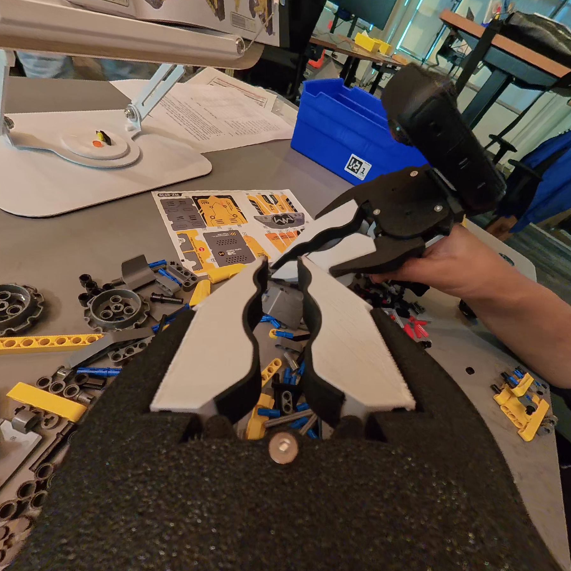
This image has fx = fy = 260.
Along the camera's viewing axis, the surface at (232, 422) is 73 millimeters out.
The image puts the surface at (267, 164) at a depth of 416 millimeters.
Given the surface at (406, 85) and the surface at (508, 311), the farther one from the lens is the surface at (508, 311).
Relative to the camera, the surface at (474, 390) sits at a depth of 263 millimeters.
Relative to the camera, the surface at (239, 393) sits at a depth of 68 millimeters.
